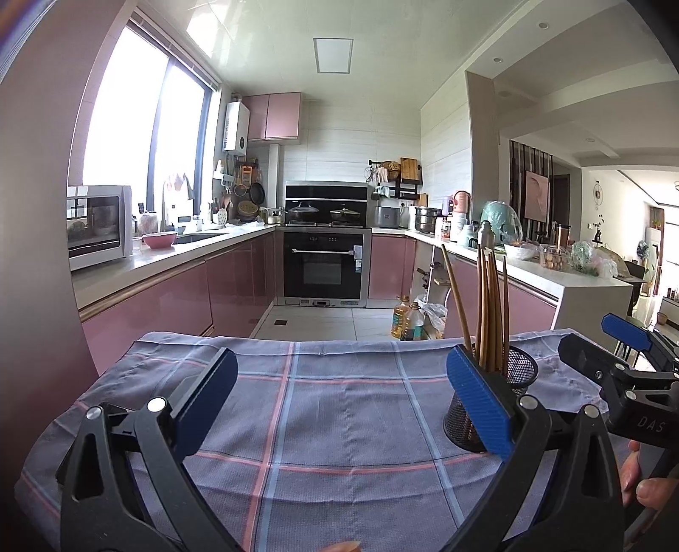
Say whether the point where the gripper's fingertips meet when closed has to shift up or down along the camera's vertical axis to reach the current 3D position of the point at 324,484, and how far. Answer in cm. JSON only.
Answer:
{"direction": "down", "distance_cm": 15.5}

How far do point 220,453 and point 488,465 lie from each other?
0.900 feet

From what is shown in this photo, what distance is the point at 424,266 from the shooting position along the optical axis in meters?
1.995

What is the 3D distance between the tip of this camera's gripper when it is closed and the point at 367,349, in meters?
0.297

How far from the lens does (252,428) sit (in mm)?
241

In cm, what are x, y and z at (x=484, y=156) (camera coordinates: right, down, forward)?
(108.6, -90.0, 162.7)

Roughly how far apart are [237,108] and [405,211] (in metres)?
2.130

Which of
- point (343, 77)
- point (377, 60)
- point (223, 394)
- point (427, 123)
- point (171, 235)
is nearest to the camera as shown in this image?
point (223, 394)

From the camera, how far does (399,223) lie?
2.686 m

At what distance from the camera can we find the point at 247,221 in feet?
8.719

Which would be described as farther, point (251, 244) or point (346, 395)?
point (251, 244)

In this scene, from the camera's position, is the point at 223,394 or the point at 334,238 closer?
the point at 223,394

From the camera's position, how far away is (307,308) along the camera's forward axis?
254.4cm

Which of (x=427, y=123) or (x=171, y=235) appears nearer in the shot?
(x=171, y=235)

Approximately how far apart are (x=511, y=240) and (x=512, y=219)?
14.6 cm

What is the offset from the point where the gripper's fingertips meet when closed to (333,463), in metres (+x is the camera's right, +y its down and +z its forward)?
(-0.008, 0.149, 0.076)

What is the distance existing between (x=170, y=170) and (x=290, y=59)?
4.462ft

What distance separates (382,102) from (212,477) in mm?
3316

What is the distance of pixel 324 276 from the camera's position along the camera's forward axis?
8.291ft

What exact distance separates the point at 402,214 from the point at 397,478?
9.273 ft

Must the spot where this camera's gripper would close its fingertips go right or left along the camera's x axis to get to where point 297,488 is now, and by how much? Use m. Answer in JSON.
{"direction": "left", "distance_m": 0.039}

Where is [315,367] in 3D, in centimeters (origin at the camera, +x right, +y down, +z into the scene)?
(-4.0, 13.8, 37.3)

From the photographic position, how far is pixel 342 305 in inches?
102.04

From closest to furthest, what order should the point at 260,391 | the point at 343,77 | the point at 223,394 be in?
1. the point at 223,394
2. the point at 260,391
3. the point at 343,77

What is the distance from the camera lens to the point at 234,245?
1.424 metres

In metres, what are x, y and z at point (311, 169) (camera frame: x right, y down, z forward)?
(-0.345, -1.196, 2.798)

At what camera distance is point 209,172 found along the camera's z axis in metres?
2.047
